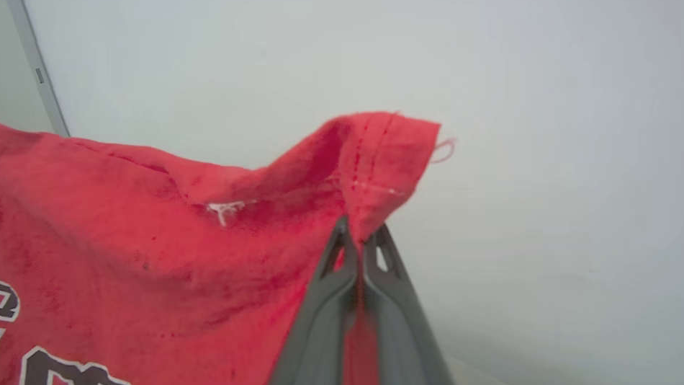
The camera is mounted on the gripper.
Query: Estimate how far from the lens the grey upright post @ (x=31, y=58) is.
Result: 0.903 metres
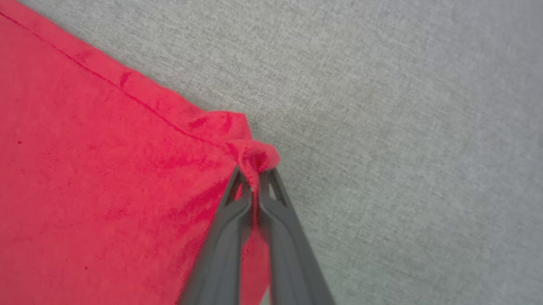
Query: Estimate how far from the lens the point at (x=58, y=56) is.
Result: 0.117 metres
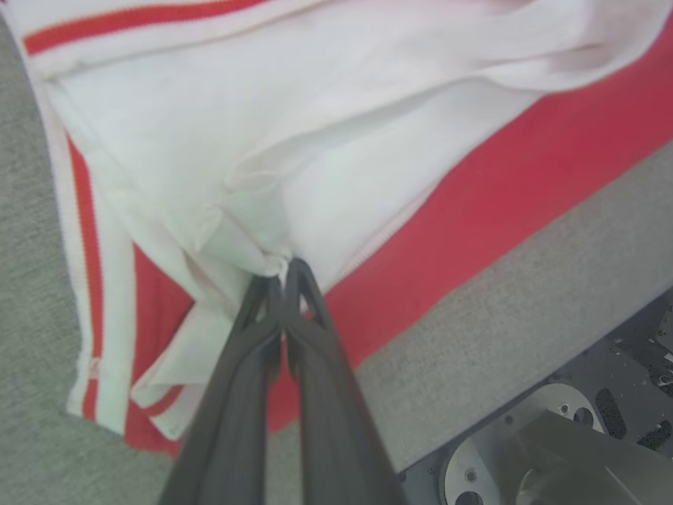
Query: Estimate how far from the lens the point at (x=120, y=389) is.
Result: 0.102 metres
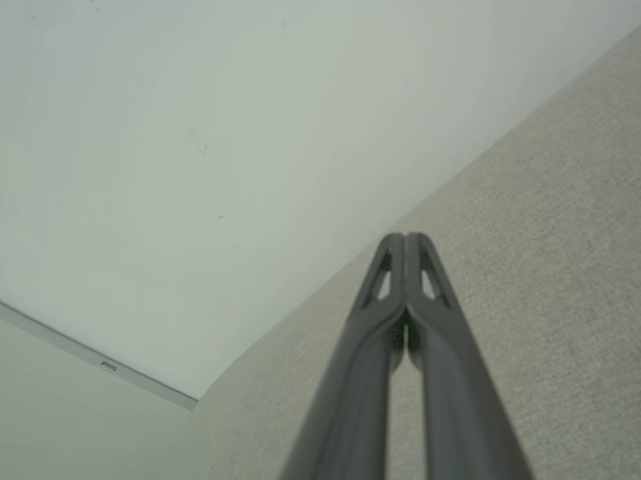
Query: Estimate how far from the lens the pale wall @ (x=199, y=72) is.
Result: 0.662 metres
